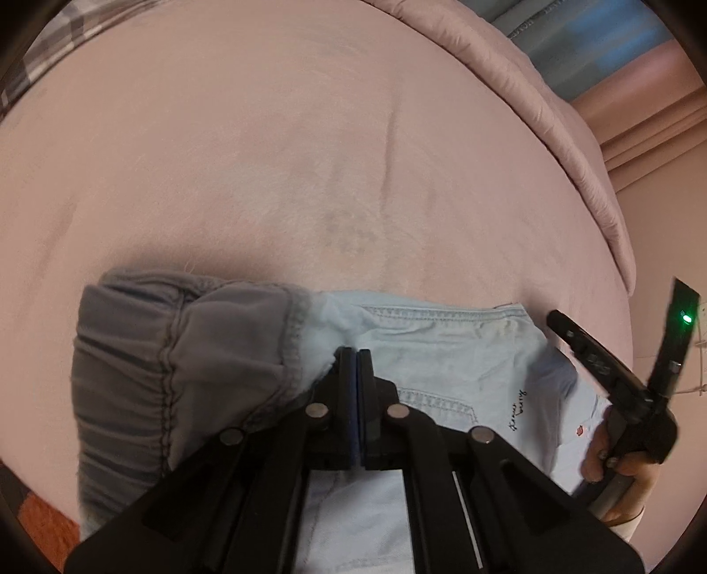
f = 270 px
Question: Which is farther out, the pink bed sheet seen at [310, 154] or the spot at [371, 455]?
Answer: pink bed sheet seen at [310, 154]

Question: Give a pixel on the gathered waistband, and its distance along the optical axis in inches.
Answer: [176, 366], 3 in

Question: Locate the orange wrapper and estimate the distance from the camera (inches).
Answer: Not found

Question: Can you see the pants? (Y/N)
Answer: Y

